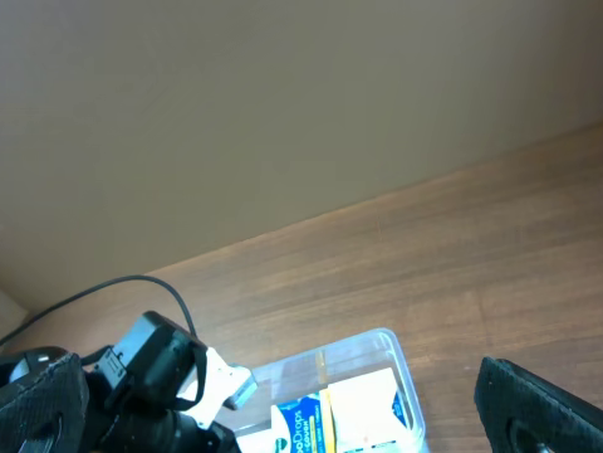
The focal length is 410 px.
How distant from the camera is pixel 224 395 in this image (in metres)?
0.424

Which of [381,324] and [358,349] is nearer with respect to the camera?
[358,349]

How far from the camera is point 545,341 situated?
0.471 metres

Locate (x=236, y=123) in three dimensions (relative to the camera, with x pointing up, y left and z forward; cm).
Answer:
(18.5, 11.7, 73.2)

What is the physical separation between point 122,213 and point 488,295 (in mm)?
723

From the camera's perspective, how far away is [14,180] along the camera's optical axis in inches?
32.66

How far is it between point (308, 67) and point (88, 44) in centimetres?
36.3

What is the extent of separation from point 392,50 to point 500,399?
0.648 metres

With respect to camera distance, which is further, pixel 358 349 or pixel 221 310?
pixel 221 310

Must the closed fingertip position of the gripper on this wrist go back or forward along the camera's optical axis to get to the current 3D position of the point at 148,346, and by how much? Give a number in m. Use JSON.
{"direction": "forward", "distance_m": 0.252}

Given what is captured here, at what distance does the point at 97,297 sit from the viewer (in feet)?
3.288

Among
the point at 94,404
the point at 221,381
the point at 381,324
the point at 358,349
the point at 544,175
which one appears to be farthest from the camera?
the point at 544,175

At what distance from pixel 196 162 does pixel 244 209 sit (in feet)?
0.452

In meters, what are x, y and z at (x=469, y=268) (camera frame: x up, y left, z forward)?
(-0.061, -0.241, 0.592)

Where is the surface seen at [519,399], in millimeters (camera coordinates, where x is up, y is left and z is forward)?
(-34, -43, 80)

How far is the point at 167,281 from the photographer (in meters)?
0.916

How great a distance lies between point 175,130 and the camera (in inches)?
29.34

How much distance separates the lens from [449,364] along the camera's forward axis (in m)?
0.499

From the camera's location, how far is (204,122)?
0.732 metres

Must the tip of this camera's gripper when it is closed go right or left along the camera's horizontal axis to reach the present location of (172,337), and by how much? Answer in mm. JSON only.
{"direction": "left", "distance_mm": 111}

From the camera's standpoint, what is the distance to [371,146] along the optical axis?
75.1 centimetres

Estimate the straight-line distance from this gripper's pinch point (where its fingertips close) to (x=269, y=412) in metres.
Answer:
0.490

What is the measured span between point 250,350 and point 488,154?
546mm

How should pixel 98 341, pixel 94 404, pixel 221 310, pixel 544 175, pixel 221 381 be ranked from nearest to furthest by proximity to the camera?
1. pixel 94 404
2. pixel 221 381
3. pixel 544 175
4. pixel 221 310
5. pixel 98 341

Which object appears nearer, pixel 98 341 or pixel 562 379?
pixel 562 379

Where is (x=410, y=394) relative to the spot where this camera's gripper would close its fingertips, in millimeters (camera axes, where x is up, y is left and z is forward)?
(-148, -121, 351)

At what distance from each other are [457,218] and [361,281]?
0.191 meters
